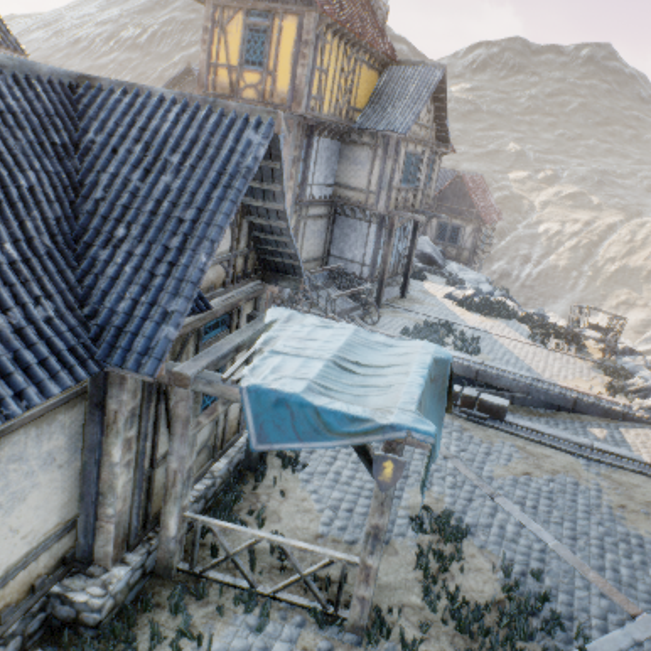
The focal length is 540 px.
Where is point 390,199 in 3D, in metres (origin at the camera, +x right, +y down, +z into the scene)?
(2.65, -5.01, 20.77)

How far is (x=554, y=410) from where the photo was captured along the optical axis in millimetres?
16407

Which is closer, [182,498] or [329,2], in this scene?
[182,498]

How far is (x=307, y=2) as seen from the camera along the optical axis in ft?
52.3

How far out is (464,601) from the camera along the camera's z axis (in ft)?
26.9

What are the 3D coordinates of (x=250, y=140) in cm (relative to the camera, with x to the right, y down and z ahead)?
(-98, -254, 736)

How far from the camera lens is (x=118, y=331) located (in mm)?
6404

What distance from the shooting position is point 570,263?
5967 centimetres

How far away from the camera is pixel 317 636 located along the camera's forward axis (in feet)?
24.6

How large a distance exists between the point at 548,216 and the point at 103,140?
236ft

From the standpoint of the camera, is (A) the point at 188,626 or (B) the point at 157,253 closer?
(B) the point at 157,253

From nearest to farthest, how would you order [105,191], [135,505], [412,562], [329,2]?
[105,191] → [135,505] → [412,562] → [329,2]

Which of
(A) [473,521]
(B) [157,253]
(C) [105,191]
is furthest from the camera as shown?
(A) [473,521]

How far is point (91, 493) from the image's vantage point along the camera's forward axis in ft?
24.1

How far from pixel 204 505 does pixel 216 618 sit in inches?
79.8

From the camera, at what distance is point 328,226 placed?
2203cm

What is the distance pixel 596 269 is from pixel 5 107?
62798mm

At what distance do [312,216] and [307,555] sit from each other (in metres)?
14.1

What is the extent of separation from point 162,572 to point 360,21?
18.2 m

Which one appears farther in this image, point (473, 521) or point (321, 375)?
point (473, 521)

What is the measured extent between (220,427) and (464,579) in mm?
4731

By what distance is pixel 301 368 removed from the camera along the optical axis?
7.60 meters

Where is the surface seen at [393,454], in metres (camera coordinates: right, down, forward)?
(0.88, 1.54, 6.70)
